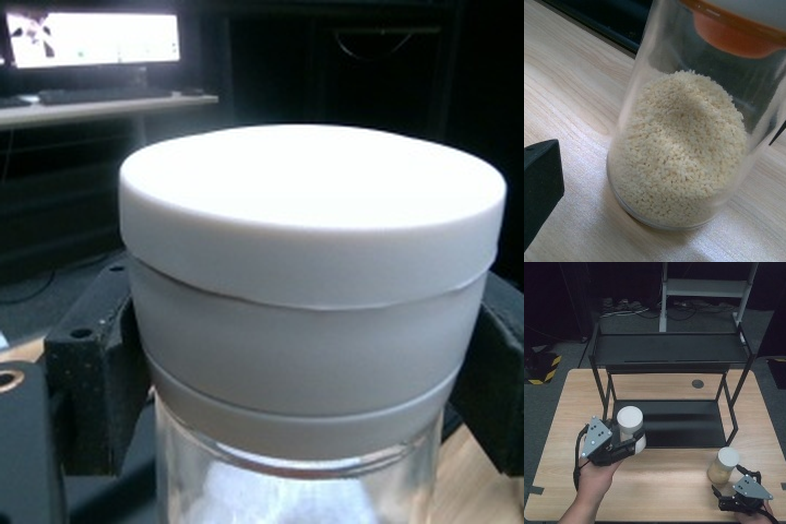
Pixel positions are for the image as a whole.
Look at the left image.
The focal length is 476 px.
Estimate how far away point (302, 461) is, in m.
0.063
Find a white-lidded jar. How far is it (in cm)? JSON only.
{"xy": [310, 328], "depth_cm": 5.5}
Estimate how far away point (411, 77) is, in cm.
135.9
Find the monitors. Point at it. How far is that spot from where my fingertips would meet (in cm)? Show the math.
Where the fingertips would meet: pixel (282, 294), depth ≈ 11.4 cm
Monitors: pixel (90, 35), depth ≈ 165.9 cm
Ahead = object depth - fingertip depth = 165.9 - 11.4 = 154.5 cm
Right of the fingertips ≈ -54.2 cm
Down from the fingertips ≈ -80.5 cm
Distance = √(ahead² + right² + down²) = √(154.5² + (-54.2)² + (-80.5)²) = 182.5 cm
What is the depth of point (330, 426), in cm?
6.0
